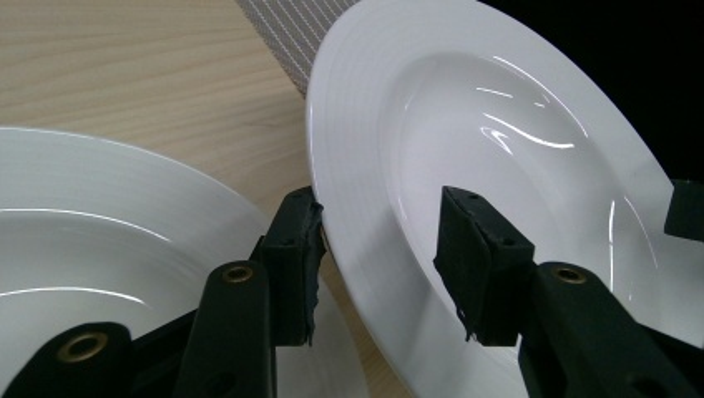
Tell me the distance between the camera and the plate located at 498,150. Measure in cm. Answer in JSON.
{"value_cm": 18.7}
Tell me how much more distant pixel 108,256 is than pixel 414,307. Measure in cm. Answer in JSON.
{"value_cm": 4.2}
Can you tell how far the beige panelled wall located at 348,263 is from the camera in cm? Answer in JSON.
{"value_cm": null}
